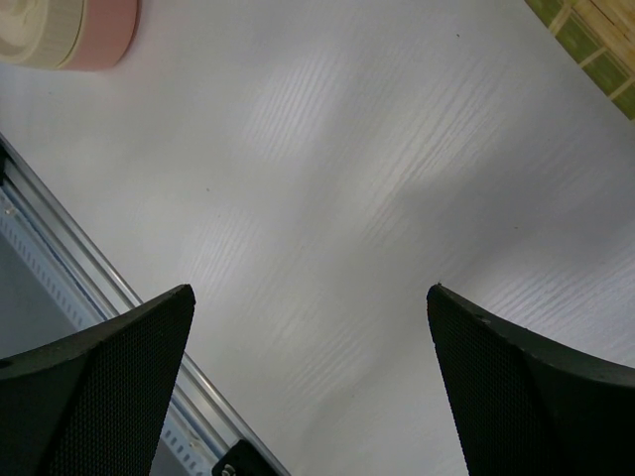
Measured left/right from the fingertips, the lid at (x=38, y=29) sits 17.1 cm to the left.
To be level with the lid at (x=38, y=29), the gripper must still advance 17.7 cm.
